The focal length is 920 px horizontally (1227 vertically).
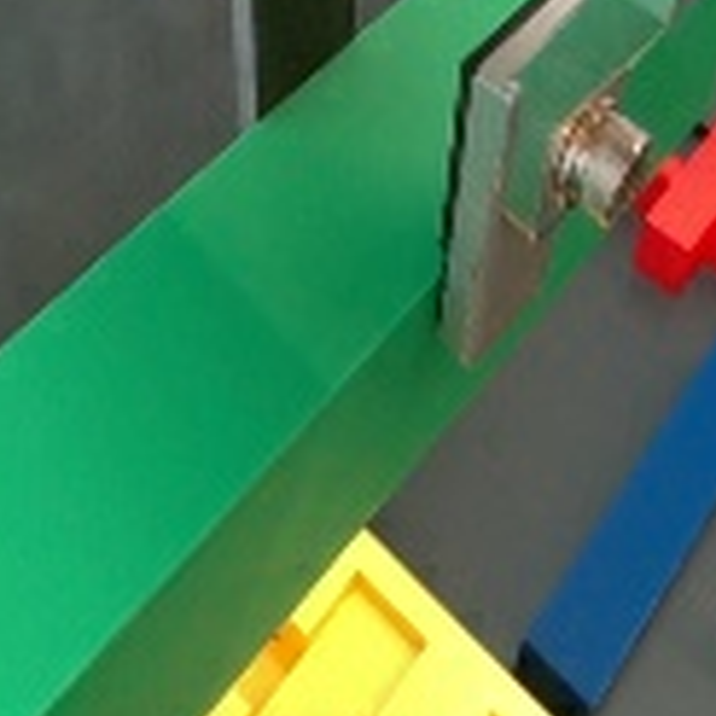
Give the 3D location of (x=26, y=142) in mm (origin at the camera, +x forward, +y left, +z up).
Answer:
(447, 165, 80)

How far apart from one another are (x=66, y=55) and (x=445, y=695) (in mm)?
299

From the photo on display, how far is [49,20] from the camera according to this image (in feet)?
1.49

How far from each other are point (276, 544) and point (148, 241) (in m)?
0.04

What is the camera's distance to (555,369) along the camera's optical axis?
525mm

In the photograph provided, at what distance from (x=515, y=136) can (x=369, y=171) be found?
43mm

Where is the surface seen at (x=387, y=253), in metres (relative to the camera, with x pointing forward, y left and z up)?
(0.154, -0.005, 0.013)

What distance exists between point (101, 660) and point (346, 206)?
71 millimetres

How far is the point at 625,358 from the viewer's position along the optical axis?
1.738 ft

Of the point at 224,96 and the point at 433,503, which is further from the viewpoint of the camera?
the point at 224,96

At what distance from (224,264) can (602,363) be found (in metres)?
0.41

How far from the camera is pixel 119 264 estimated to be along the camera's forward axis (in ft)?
0.48

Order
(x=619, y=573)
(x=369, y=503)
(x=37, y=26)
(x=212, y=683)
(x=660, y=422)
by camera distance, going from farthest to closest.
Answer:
(x=660, y=422) → (x=37, y=26) → (x=619, y=573) → (x=369, y=503) → (x=212, y=683)

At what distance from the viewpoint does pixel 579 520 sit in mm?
476

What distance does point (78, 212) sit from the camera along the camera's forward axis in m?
0.46

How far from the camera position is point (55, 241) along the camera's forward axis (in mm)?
455

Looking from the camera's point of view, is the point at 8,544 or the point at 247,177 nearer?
the point at 8,544

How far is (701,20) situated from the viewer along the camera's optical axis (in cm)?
19.6

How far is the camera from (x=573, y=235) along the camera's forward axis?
19.6 centimetres

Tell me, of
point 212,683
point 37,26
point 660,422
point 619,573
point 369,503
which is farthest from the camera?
point 660,422

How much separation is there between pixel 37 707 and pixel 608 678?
1.074ft

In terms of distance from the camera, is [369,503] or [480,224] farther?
[369,503]

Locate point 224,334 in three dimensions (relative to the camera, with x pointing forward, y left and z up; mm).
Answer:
(143, 21, 3)
